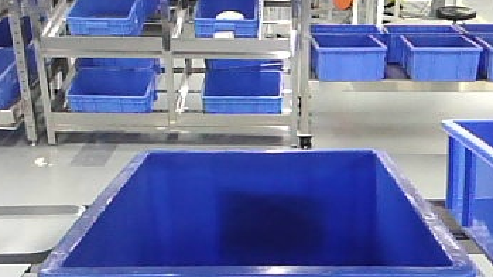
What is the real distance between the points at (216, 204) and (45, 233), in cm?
34.0
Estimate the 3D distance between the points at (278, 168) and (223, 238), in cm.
13.3
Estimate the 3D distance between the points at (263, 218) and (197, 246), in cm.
10.8
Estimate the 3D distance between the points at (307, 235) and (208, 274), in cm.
48.4
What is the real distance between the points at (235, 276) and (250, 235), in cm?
47.8
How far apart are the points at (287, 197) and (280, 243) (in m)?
0.07
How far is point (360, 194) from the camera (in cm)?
101.1
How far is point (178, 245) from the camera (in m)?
1.02
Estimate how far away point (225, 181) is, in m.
1.00
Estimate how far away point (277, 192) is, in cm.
101.0
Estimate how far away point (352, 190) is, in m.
1.01
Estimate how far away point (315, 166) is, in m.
1.00
